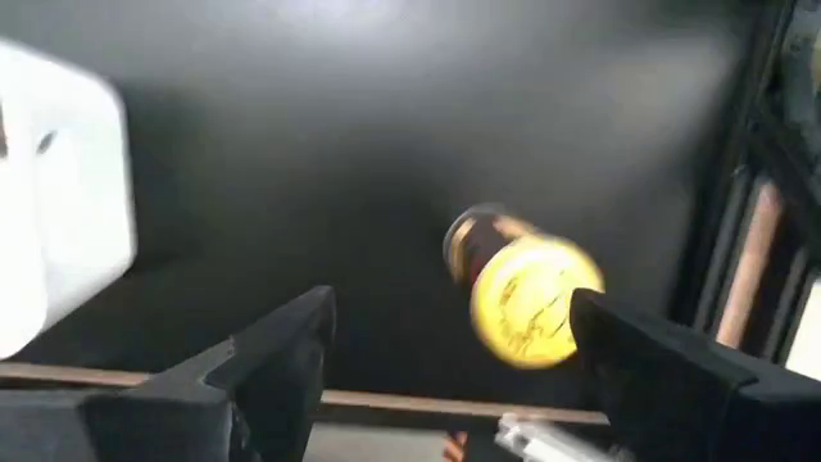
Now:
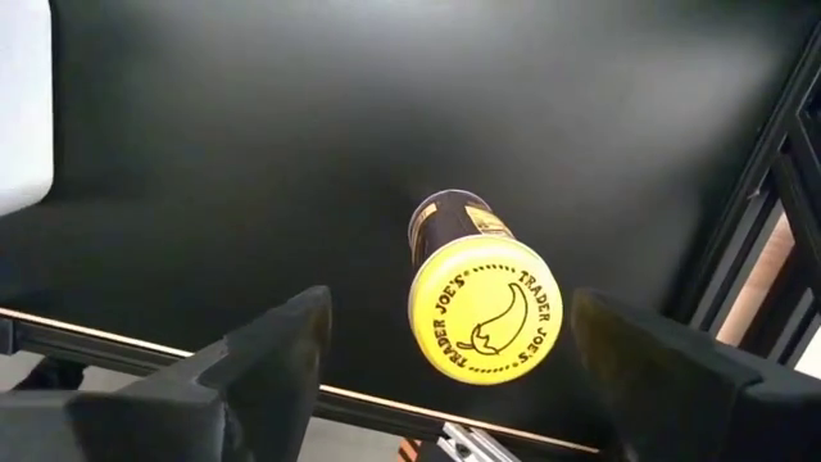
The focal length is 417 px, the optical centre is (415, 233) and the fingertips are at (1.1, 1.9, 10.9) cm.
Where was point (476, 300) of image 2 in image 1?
[528, 298]
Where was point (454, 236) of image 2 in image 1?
[501, 245]
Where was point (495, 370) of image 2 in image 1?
[552, 351]
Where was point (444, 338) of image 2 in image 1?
[506, 333]
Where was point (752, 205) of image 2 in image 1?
[735, 185]
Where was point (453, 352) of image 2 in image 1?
[515, 343]
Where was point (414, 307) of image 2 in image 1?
[480, 309]
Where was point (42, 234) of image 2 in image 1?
[130, 300]
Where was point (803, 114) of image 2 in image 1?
[763, 98]
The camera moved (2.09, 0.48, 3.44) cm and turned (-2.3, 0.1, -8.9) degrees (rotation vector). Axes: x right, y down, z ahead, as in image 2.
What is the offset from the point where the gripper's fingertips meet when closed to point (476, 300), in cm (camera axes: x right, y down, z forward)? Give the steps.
Match in image 1: (528, 298)
Lens distortion: small
Corrected for the turn = (528, 298) rotated by (2.3, -0.1, 8.9) degrees = (516, 297)
Disparity in x = 516 - 476 = 40 px
Pixels from centre = 516 - 415 = 101 px
Depth = (focal length × move right - pixels from centre × move ahead) / disparity = (417 × 2.09 - 101 × 3.44) / 40 = (871.53 - 347.44) / 40 = 524.09 / 40 = 13.1 cm
Right of the camera = (x - centre x) × depth / focal length = (476 - 415) × 13.1 / 417 = 1.9 cm
Down from the camera = (y - centre y) × depth / focal length = (300 - 233) × 13.1 / 417 = 2.1 cm
Offset = (right, down, depth) - fingertips = (1.9, 2.1, 13.1) - (1.1, 1.9, 10.9) = (0.8, 0.2, 2.2) cm
If I closed now, would that point be between the fingertips? no
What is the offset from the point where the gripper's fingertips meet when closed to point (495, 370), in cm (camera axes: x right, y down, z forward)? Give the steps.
Match in image 1: (552, 351)
Lens distortion: small
Corrected for the turn = (552, 351) rotated by (2.3, -0.1, 8.9) degrees = (531, 353)
Disparity in x = 531 - 495 = 36 px
Pixels from centre = 531 - 415 = 116 px
Depth = (focal length × move right - pixels from centre × move ahead) / disparity = (417 × 2.09 - 116 × 3.44) / 36 = (871.53 - 399.04) / 36 = 472.49 / 36 = 13.1 cm
Right of the camera = (x - centre x) × depth / focal length = (495 - 415) × 13.1 / 417 = 2.5 cm
Down from the camera = (y - centre y) × depth / focal length = (370 - 233) × 13.1 / 417 = 4.3 cm
Offset = (right, down, depth) - fingertips = (2.5, 4.3, 13.1) - (1.1, 1.9, 10.9) = (1.4, 2.4, 2.2) cm
If I closed now, would that point be between the fingertips? no
